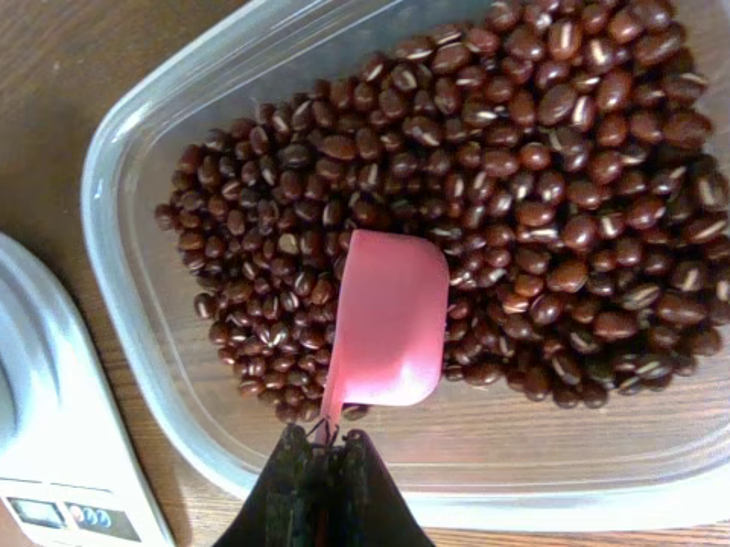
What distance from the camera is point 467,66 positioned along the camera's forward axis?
11.0cm

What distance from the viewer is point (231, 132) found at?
13.4 cm

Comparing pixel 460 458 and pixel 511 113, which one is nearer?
pixel 511 113

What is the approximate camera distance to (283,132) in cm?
12.9

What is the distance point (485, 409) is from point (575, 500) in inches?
3.30

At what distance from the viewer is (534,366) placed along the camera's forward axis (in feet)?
0.410

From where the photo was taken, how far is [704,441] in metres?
0.155

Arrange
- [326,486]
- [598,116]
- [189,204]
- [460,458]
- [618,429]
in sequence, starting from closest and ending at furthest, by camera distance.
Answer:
[326,486] < [598,116] < [189,204] < [618,429] < [460,458]

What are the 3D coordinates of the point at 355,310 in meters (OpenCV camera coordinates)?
(-0.002, 0.008, 0.108)

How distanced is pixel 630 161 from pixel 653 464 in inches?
4.30

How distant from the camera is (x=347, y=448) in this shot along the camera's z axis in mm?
81

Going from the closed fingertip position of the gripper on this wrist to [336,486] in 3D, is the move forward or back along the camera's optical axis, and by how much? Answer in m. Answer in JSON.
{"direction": "back", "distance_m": 0.020}

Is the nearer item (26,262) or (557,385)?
(557,385)

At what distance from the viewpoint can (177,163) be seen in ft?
0.449

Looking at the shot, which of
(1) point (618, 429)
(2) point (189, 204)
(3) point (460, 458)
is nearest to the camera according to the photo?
(2) point (189, 204)

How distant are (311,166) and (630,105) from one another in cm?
7.3

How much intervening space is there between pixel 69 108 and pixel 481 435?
0.239 meters

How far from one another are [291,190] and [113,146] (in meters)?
0.047

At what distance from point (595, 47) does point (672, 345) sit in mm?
64

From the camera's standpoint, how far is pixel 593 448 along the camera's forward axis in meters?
0.170

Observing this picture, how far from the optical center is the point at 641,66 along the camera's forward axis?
0.100 m

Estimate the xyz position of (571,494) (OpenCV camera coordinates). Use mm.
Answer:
(41, 44, 100)

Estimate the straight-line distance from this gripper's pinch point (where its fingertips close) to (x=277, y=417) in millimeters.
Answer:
62

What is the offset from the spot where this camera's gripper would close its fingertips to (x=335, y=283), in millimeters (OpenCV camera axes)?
(-2, -32, 38)

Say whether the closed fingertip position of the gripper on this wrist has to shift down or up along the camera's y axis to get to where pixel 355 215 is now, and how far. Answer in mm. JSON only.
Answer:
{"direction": "up", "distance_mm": 50}

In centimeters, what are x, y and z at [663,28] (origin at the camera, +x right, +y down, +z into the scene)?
(5.5, -4.5, 9.3)

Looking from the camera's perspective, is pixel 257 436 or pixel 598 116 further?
pixel 257 436
